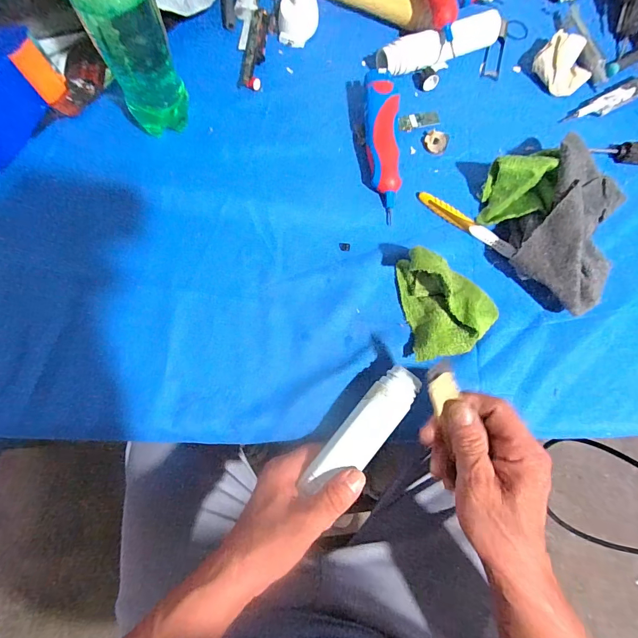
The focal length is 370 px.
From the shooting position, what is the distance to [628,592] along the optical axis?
867 mm

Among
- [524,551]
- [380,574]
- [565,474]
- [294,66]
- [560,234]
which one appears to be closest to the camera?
[524,551]

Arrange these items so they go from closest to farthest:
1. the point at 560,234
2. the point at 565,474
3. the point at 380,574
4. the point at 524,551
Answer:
the point at 524,551 → the point at 560,234 → the point at 380,574 → the point at 565,474

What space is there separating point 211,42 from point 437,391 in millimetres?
453

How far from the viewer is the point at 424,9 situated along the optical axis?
1.365 ft

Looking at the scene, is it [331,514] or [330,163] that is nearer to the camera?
[331,514]

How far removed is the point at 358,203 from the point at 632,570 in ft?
3.594

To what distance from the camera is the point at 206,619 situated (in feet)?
0.813

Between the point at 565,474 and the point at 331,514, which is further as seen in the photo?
the point at 565,474

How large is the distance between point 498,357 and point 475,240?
0.120 m

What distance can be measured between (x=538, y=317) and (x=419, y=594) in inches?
12.01

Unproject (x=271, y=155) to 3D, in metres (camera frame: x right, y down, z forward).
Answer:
(-0.052, -0.178, 0.395)

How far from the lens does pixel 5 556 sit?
79.1 cm

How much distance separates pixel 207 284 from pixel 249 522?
0.211 metres

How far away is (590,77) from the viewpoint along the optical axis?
42.7 centimetres

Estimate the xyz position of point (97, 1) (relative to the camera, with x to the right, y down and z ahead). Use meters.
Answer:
(-0.162, -0.232, 0.262)

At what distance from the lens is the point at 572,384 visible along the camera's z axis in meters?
0.346

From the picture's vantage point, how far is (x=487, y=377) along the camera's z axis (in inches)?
13.24

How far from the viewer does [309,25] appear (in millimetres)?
430

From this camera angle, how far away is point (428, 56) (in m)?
0.412

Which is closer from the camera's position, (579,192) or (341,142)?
(579,192)

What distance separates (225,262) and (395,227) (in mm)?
174

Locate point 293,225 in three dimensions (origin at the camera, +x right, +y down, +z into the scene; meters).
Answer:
(-0.026, -0.096, 0.373)
